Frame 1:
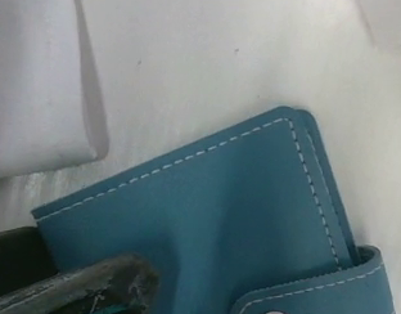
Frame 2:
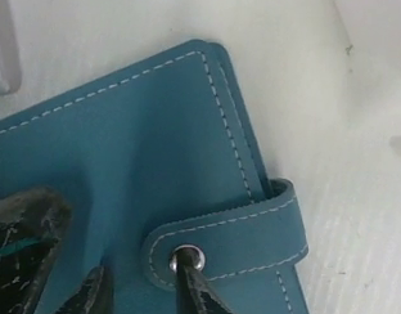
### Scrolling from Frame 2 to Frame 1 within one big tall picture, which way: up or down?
Up.

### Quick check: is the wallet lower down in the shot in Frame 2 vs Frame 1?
No.

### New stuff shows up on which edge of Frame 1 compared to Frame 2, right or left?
Left.

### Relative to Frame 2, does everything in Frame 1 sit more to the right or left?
Right.

